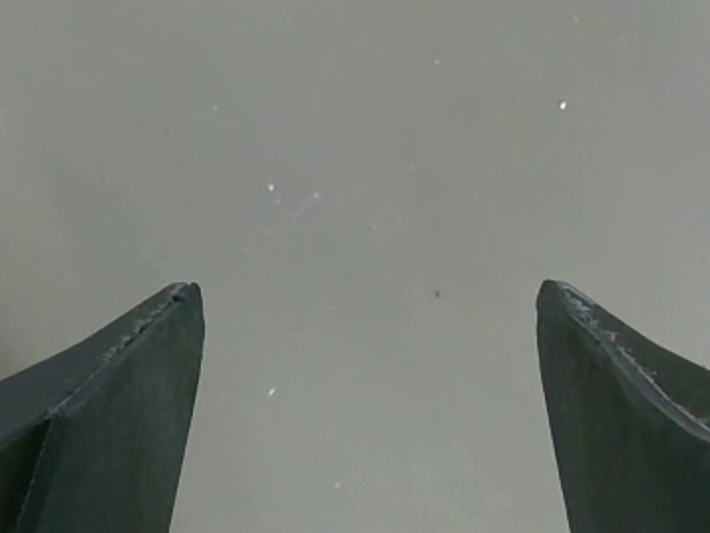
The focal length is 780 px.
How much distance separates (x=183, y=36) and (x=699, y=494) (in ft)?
1.072

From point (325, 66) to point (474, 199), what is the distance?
0.313ft

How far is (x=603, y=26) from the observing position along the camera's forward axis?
0.380 meters

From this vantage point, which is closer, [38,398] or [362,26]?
[38,398]

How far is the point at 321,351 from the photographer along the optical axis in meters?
0.362

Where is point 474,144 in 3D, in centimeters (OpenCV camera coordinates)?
(5.8, -5.9, 37.1)

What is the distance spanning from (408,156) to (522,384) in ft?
0.397

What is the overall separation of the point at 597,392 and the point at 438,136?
27.1 cm

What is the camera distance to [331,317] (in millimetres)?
362

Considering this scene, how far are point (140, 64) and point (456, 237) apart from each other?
16.8 centimetres

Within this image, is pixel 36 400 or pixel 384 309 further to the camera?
pixel 384 309

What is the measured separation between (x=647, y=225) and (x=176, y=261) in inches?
8.97

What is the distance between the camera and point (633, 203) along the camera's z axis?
1.249 ft

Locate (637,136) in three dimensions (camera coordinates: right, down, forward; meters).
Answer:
(0.141, -0.065, 0.382)

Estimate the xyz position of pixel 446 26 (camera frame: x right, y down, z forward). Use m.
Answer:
(0.045, -0.117, 0.371)

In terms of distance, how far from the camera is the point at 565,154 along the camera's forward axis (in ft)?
1.237

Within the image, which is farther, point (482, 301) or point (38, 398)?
point (482, 301)

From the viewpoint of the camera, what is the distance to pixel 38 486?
81mm

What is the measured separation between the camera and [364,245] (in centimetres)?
36.5

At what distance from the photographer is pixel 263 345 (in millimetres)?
358

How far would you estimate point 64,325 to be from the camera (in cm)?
34.8
